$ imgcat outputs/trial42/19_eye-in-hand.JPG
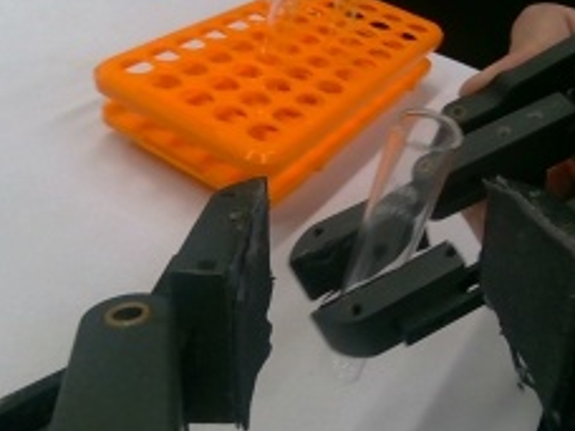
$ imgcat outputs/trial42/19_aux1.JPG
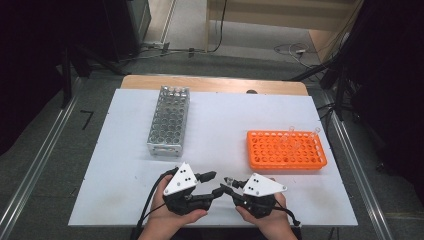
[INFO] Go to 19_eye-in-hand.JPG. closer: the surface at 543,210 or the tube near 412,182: The surface at 543,210
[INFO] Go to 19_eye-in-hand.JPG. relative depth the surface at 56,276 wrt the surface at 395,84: -11.1 cm
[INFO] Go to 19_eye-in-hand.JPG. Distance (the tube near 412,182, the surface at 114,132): 26.0 cm
